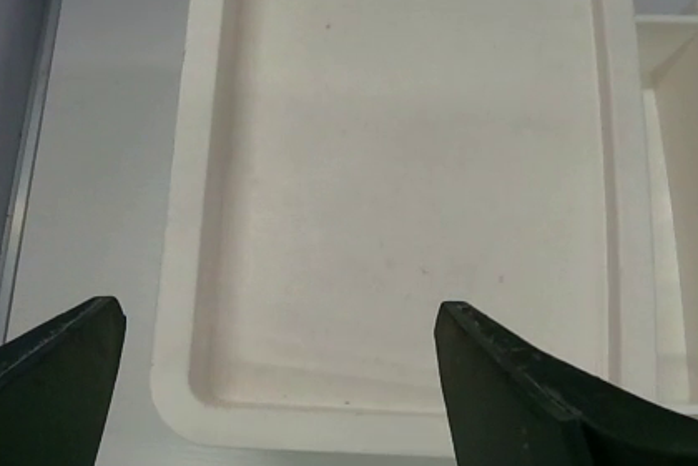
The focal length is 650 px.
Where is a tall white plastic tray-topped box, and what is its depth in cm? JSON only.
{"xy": [412, 104], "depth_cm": 28.9}
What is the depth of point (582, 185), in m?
0.277
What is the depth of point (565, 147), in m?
0.281
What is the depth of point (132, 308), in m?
0.513
